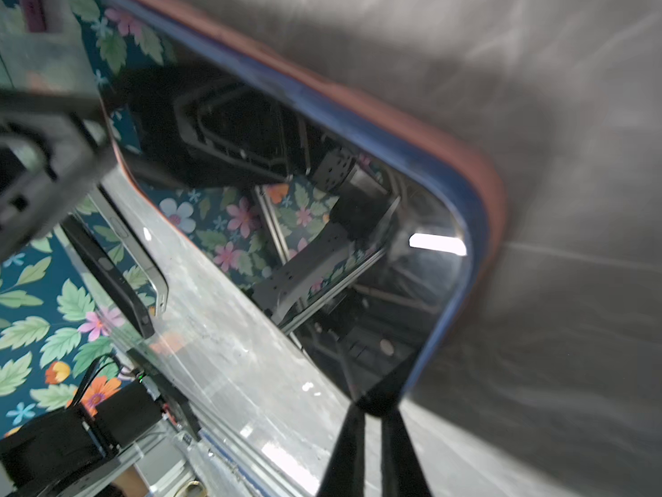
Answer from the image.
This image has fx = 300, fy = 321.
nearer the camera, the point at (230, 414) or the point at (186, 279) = The point at (186, 279).
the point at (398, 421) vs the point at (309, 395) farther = The point at (309, 395).
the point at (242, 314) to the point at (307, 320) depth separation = 6 centimeters.
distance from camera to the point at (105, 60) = 10 centimeters.
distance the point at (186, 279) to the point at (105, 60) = 13 centimeters.
